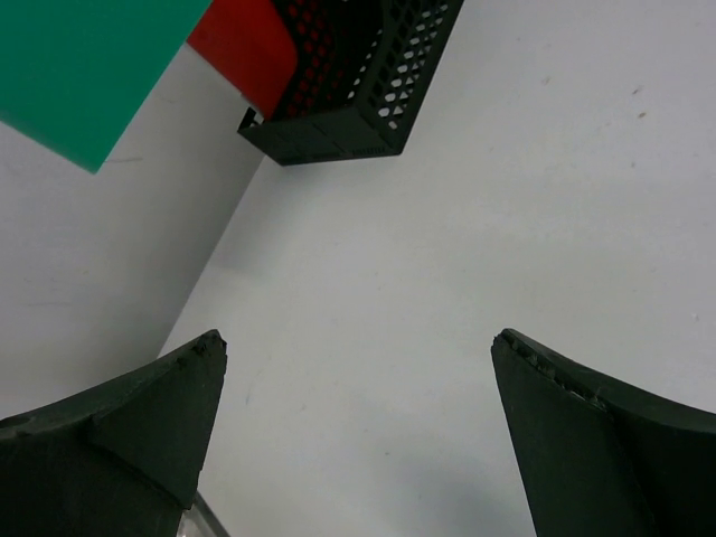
> how far away is the spot at 488,498 from the camera in this shot
I need it in m. A rough figure will do.
0.30 meters
> what is distance of the spot at 190,458 to the camera
I need it in m. A rough figure will do.
0.12 meters
> Estimate the camera's range to the spot at 608,515. I need it in m. A rough figure will do.
0.08 meters
> What is the distance between the camera and the spot at 228,55? I need it in m. A rough figure will do.
0.54 meters
> How far is the spot at 488,498 to the spot at 160,512? I need it in m. A rough figure will do.
0.26 meters
> How far does the camera sit from the spot at 160,512? I need it in m. A rough figure will do.
0.10 meters
> Check whether the distance from the camera to the spot at 474,433 is below 0.2 meters.
nope
> please estimate depth for the spot at 314,160
I need it in m. A rough figure will do.
0.62 meters
